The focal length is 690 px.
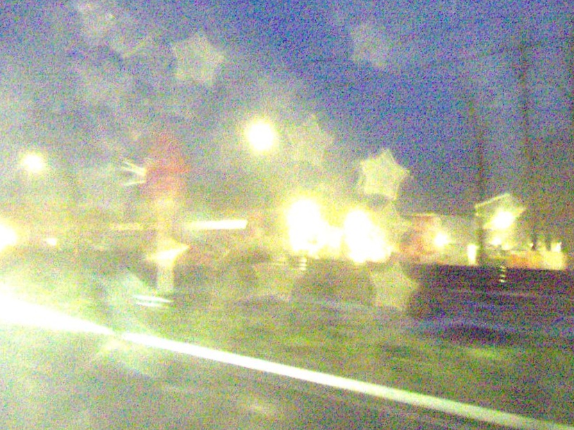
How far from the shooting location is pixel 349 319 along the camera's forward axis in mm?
10349

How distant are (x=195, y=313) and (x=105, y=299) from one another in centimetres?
312

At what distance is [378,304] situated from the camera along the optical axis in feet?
37.6

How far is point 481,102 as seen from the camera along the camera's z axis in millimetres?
62669

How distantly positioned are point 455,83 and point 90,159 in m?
55.8

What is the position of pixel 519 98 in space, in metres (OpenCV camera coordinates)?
(21.03, -10.30, 60.26)

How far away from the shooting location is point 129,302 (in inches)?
544

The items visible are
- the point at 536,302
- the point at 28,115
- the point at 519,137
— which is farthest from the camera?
the point at 519,137

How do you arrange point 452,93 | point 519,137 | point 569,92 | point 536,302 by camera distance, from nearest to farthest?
1. point 536,302
2. point 569,92
3. point 519,137
4. point 452,93

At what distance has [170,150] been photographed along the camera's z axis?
1165 cm

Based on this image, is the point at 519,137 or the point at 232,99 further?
the point at 519,137

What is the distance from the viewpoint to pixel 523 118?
59.7 meters

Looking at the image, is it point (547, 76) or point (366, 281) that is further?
point (547, 76)

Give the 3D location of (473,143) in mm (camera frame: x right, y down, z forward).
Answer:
(17058, -6453, 61866)

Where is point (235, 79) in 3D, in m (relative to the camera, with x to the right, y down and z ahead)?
(-0.76, -2.11, 11.41)

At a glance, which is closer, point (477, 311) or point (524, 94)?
point (477, 311)

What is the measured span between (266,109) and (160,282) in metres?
7.46

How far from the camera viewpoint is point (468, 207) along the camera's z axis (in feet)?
199

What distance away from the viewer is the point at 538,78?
5265 cm

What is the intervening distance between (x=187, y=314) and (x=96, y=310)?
1.61 m

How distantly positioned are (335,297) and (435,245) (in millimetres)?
22744

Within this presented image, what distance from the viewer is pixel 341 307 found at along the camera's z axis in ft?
38.9

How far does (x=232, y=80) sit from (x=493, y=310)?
18.0 ft
